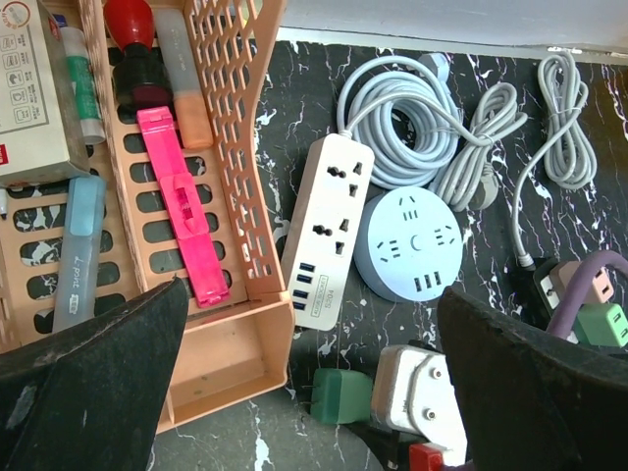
**Suppose a robot must pull the round pale blue power hub, not push it, so it ends up further off-centre in the image. Which side of the round pale blue power hub should the gripper hold, left or right?
A. left
B. right**
B

**To slide the round pale blue power hub to the horizontal centre of the photo, which way should it move, left or right?
A. left
B. right**
A

